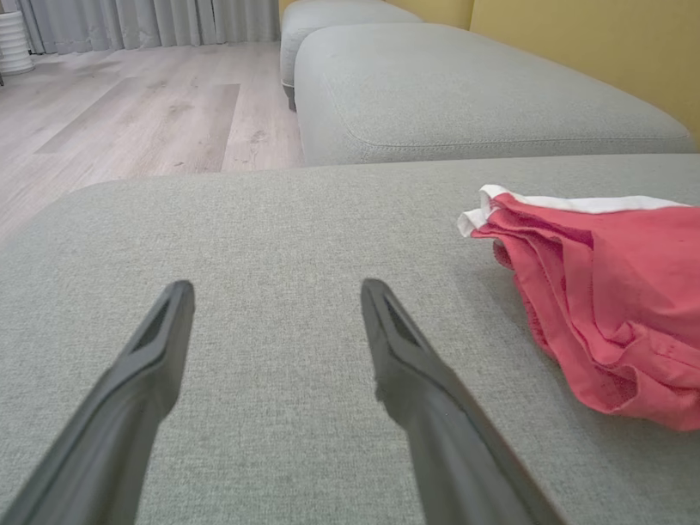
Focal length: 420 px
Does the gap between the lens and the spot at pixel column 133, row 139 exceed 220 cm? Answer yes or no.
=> No
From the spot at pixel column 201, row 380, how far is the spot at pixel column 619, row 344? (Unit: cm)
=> Straight line: 19.8 cm.
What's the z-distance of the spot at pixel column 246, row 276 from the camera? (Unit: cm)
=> Close to 28.2 cm.
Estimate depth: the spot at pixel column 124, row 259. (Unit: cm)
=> 30.0 cm or so.
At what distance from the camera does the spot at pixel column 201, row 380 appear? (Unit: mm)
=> Around 214 mm.
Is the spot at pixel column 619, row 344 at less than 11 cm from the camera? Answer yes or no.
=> No
